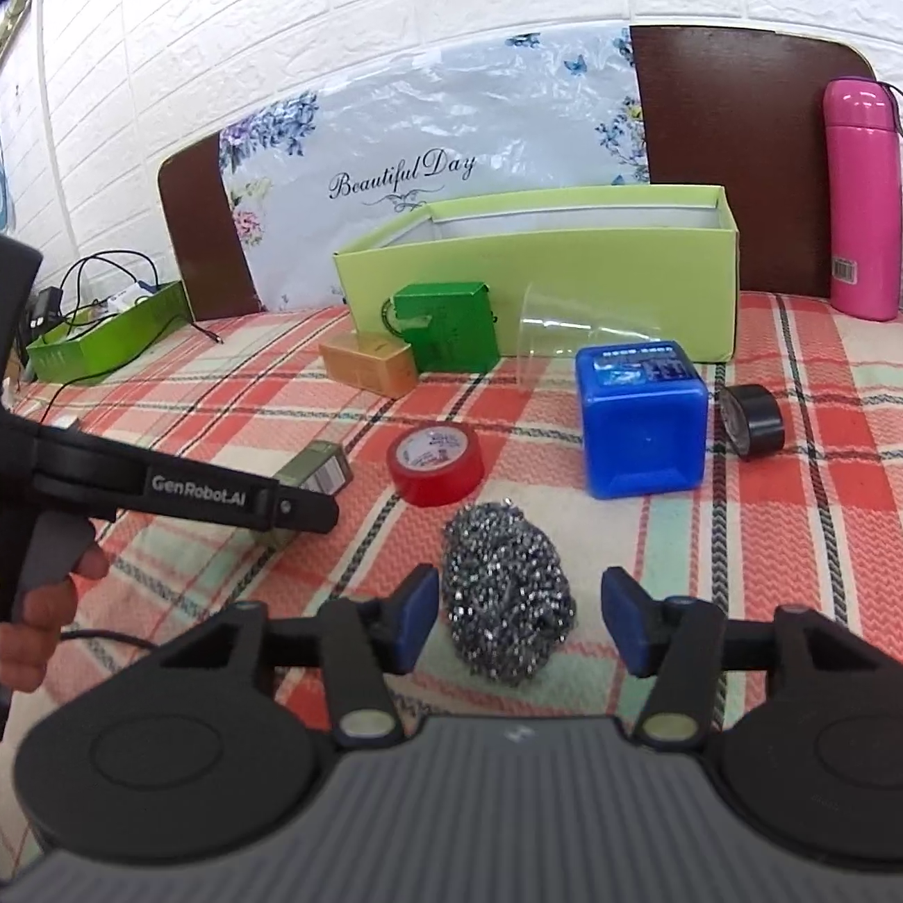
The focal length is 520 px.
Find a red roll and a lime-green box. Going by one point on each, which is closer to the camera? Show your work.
Red roll: pixel (433, 462), depth ≈ 24.3 cm
Lime-green box: pixel (638, 252), depth ≈ 27.8 cm
Compare the depths: 24.3 < 27.8
Closer: red roll
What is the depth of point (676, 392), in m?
0.203
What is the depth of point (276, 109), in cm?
43.1
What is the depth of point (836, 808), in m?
0.037
